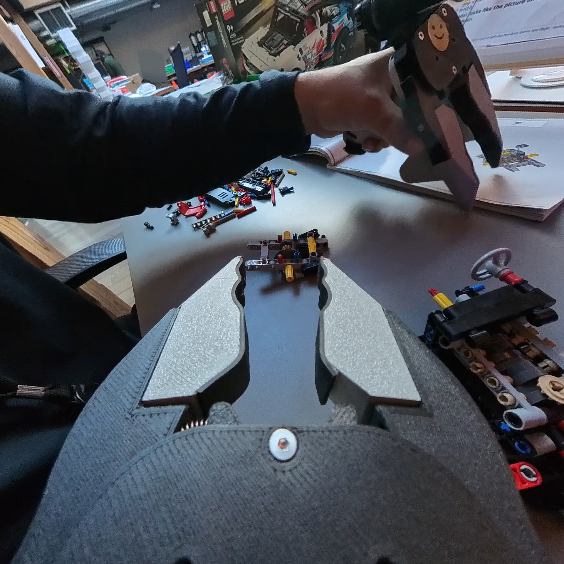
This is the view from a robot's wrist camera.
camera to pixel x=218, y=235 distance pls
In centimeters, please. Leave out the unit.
33.6
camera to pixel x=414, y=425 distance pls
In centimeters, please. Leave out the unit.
5.7
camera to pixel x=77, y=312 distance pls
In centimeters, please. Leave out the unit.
25.9
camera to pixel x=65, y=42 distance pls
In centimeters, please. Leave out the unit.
300.8
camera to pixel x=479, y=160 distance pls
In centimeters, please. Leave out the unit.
28.0
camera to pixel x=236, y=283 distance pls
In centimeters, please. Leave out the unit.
10.8
